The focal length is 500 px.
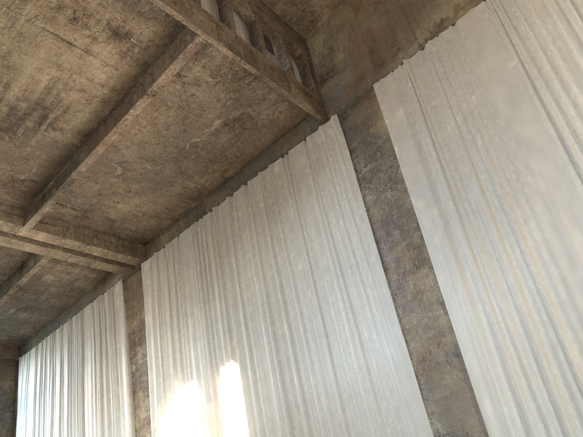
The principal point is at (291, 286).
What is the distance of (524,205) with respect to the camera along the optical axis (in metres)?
7.86

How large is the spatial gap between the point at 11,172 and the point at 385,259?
8.93 metres

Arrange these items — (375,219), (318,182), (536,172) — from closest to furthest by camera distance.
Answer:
(536,172), (375,219), (318,182)

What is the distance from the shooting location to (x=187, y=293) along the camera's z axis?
13347 mm

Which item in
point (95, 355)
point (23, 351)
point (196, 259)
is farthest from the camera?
point (23, 351)

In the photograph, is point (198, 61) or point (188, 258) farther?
point (188, 258)

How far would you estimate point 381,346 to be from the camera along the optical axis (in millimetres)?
9057

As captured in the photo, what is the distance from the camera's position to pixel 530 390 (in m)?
7.24

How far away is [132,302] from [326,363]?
316 inches

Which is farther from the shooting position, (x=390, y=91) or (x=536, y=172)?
(x=390, y=91)

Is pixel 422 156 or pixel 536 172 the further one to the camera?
pixel 422 156

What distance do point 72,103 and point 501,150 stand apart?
839 cm

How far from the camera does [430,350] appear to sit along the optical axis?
858cm

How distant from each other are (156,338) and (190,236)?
3.00 m

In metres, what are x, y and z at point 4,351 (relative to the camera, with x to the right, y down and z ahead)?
(-11.54, 2.65, 20.14)

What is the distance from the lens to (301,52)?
39.3 ft

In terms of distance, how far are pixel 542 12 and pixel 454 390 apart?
6420 mm

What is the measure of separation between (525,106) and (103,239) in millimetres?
11360

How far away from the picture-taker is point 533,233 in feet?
25.2

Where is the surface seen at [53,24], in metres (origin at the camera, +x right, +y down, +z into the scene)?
(-4.16, -4.58, 8.74)

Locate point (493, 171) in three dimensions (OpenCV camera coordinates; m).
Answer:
(3.34, -1.89, 8.25)

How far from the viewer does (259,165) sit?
41.6 ft

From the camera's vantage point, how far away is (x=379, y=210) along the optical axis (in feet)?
32.5
